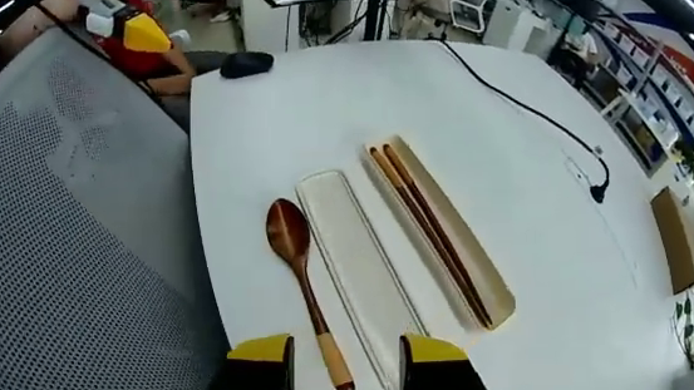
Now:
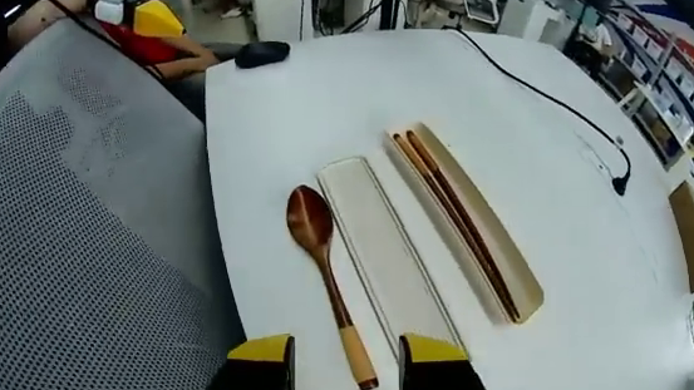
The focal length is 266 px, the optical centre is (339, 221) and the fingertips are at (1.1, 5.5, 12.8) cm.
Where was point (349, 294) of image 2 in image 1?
[325, 302]
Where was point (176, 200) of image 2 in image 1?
[159, 209]
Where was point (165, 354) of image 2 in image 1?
[148, 360]
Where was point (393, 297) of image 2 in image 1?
[367, 305]
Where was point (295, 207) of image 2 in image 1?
[274, 219]
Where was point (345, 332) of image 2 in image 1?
[322, 339]
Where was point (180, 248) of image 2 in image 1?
[162, 257]
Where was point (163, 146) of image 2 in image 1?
[148, 156]
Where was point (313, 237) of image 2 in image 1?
[291, 248]
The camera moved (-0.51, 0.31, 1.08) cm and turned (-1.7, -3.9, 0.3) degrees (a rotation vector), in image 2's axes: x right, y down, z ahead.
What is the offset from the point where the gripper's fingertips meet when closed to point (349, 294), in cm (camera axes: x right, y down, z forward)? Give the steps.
In image 1: (325, 302)
Lens distortion: small
Corrected for the turn = (325, 302) rotated by (1.7, 3.9, -0.3) degrees = (344, 293)
Disparity in x = 344 − 349 = -5 px, too small to triangulate
Depth ≈ 21.6 cm
Right of the camera ≈ 0.8 cm
Down from the camera ≈ 6.1 cm
Offset = (right, down, depth) − fingertips = (0.8, 6.1, 21.6) − (1.1, 5.5, 12.8) = (-0.3, 0.6, 8.8) cm
Between the fingers? no
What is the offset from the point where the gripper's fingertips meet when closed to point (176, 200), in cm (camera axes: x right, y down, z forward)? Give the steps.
In image 1: (159, 209)
Lens distortion: too large to triangulate
Depth ≈ 23.4 cm
Right of the camera ≈ -16.6 cm
Down from the camera ≈ -2.2 cm
Offset = (right, down, depth) − fingertips = (-16.6, -2.2, 23.4) − (1.1, 5.5, 12.8) = (-17.7, -7.7, 10.6) cm
Between the fingers? no
